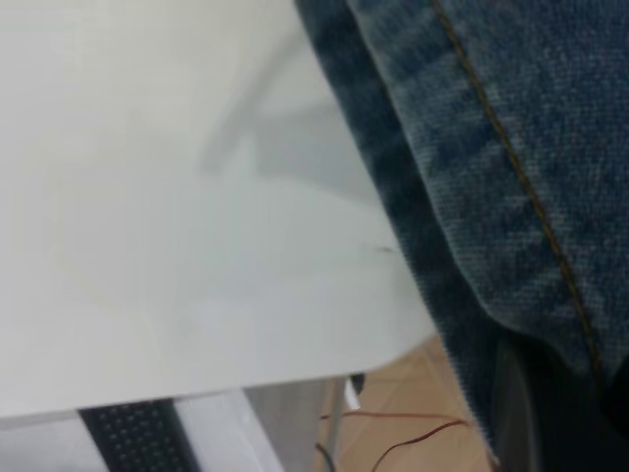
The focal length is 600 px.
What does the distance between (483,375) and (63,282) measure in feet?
0.59

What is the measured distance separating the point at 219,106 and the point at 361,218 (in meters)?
0.06

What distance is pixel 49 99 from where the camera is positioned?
8.26 inches

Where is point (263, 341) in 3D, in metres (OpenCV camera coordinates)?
(-0.023, 0.040, 0.242)

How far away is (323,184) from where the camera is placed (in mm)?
208

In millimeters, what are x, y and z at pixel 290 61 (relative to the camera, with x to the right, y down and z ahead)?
(-10, -58, 192)

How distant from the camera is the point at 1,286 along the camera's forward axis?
0.25m

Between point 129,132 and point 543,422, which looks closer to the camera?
point 543,422

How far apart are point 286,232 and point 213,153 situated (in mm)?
38

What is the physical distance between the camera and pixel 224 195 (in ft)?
0.71

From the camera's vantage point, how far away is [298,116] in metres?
0.20

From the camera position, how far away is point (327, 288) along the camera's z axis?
0.23 metres

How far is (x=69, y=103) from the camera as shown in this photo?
0.687 feet

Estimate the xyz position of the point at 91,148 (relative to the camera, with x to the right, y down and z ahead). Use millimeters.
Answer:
(-82, -33, 216)

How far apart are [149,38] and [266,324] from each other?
11.2 cm

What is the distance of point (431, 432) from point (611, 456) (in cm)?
118.4

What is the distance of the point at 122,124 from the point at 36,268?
7.6cm

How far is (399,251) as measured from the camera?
0.705 ft

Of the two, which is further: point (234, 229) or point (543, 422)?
point (234, 229)

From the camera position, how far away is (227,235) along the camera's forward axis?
0.732 feet
